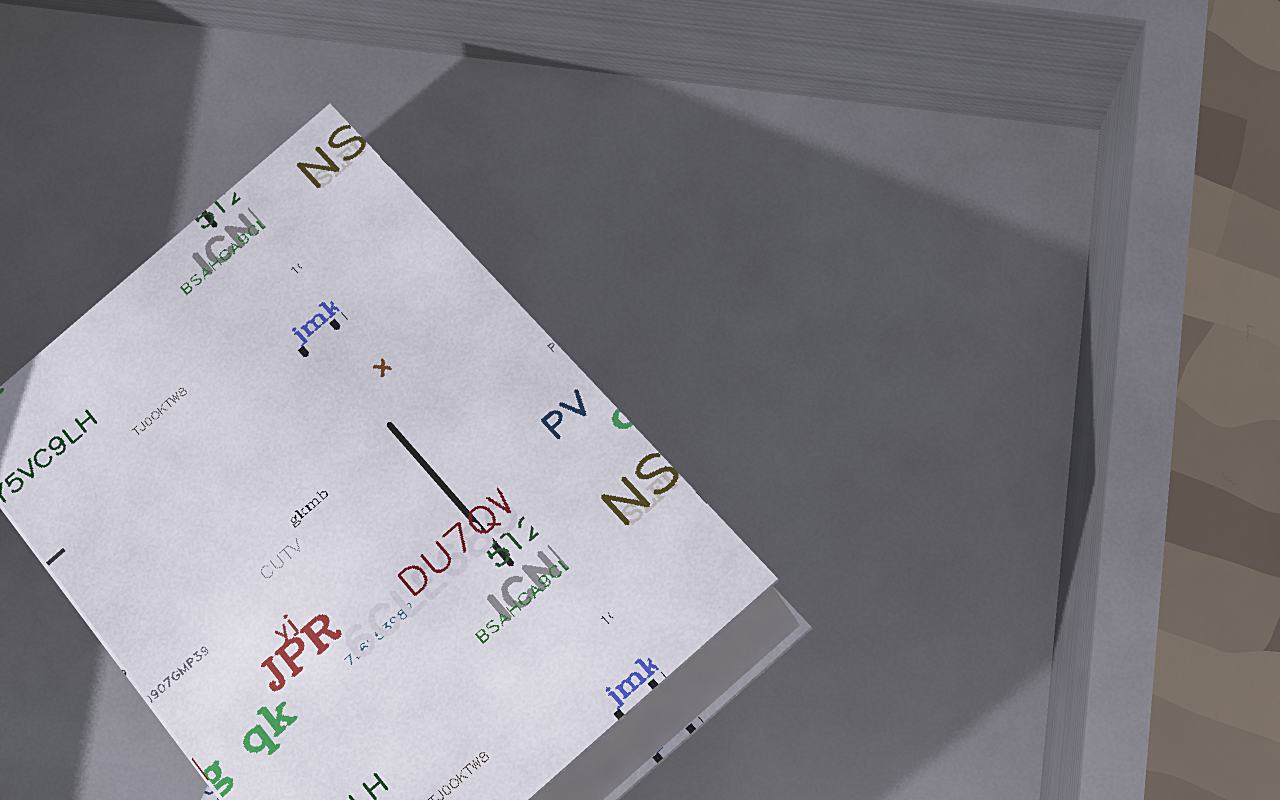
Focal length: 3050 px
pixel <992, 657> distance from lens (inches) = 28.1
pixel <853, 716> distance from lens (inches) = 28.0
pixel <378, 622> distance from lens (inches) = 25.3
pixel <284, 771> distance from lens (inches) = 25.0
